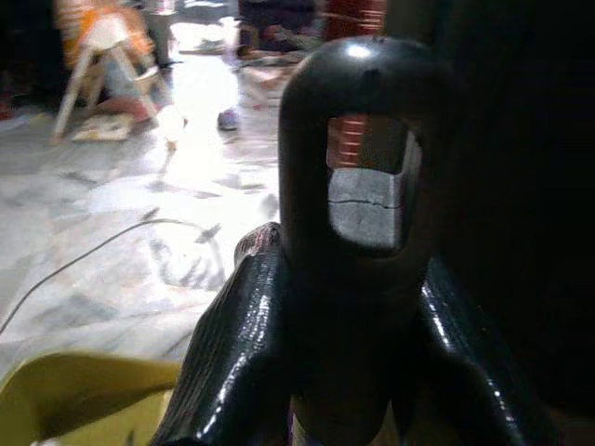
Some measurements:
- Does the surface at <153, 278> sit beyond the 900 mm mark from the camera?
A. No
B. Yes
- B.
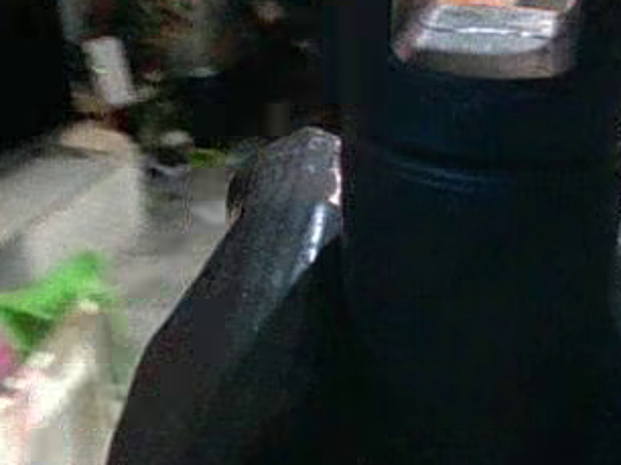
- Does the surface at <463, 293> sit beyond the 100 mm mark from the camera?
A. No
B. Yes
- A.
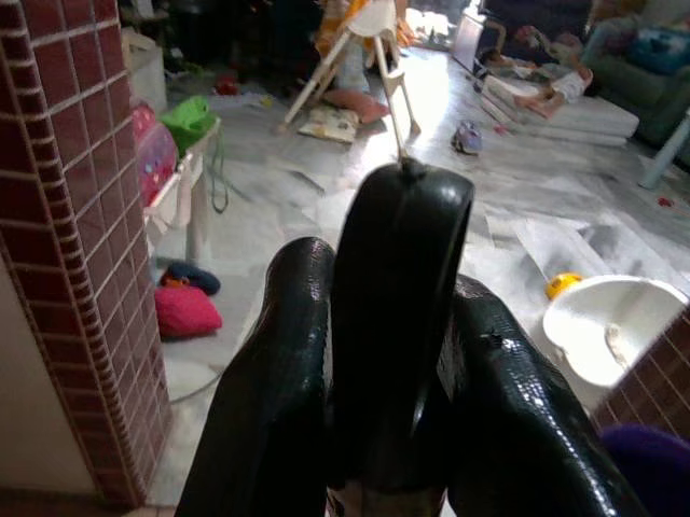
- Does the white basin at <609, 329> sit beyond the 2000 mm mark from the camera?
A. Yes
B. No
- B.
